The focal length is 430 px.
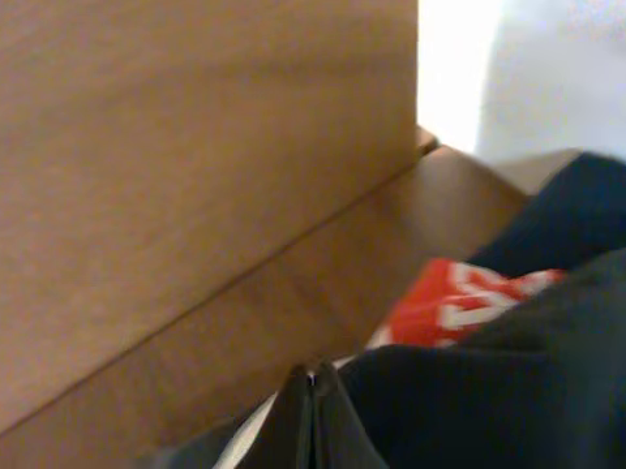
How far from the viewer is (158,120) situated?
18.5cm

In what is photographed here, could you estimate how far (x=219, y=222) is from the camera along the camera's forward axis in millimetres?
241

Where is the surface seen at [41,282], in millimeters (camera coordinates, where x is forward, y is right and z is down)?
(203, -130, 23)

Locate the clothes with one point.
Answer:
(552,371)

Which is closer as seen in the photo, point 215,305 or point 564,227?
point 564,227

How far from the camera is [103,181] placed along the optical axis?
0.19 metres

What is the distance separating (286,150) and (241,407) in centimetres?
14.2

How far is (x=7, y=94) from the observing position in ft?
0.49

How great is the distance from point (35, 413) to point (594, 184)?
13.07 inches

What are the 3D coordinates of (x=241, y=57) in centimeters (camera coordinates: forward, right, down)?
(18.8, -3.1, -7.8)

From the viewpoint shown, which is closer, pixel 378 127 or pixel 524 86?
pixel 524 86

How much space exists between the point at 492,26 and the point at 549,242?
126 mm

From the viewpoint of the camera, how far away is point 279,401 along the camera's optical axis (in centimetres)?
7.4

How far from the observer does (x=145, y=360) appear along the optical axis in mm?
259

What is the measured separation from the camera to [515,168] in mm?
270

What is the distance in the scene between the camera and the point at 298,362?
23.8 cm

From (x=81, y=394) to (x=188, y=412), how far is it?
0.07 metres

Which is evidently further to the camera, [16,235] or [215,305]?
[215,305]
